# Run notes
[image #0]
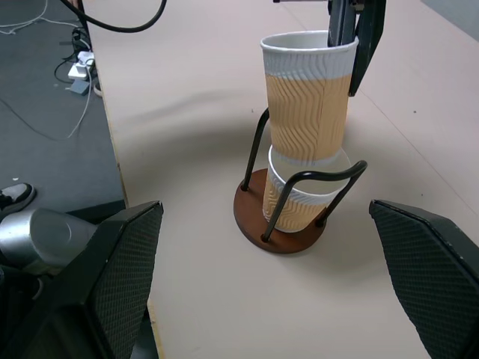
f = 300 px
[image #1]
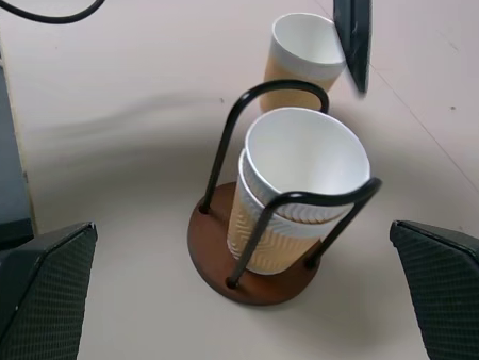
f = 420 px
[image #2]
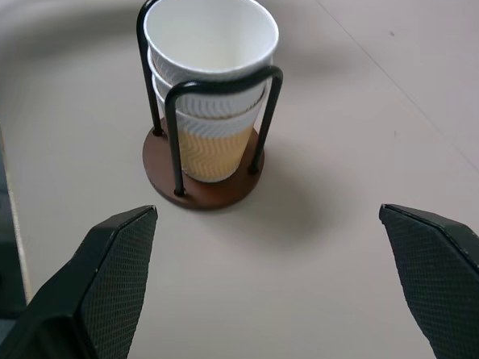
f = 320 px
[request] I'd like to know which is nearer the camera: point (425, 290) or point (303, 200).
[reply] point (425, 290)
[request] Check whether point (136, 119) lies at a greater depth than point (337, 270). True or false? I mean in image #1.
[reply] true
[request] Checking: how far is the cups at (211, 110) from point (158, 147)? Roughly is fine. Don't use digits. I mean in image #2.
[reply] eleven centimetres
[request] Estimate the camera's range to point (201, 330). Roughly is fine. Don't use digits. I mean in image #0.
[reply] twenty-six centimetres
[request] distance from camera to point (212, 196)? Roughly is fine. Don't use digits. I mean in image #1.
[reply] thirty-one centimetres
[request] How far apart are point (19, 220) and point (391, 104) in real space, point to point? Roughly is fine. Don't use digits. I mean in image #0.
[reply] fifty-seven centimetres
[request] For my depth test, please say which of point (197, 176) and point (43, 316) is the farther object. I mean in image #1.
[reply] point (197, 176)
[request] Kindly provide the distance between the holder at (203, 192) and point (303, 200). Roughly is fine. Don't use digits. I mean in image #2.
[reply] eight centimetres
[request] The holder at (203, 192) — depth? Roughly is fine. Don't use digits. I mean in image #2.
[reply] twenty-six centimetres
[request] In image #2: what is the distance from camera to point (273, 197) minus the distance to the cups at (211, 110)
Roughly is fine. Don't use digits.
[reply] nine centimetres
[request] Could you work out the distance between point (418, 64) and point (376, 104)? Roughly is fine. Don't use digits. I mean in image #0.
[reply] eighteen centimetres
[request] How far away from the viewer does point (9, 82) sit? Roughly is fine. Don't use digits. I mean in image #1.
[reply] thirty-eight centimetres
